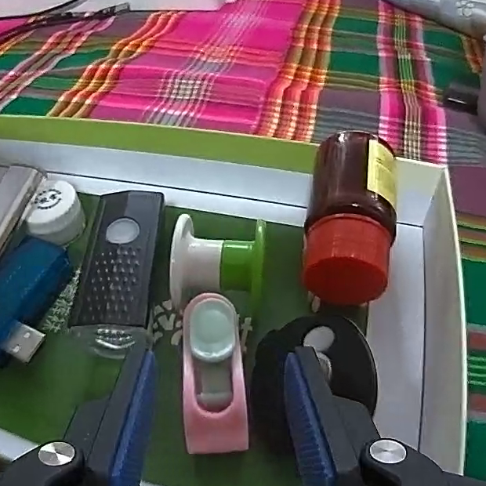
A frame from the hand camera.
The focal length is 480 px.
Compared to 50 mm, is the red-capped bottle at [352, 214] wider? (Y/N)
N
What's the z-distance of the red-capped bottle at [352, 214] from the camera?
about 14.4 cm
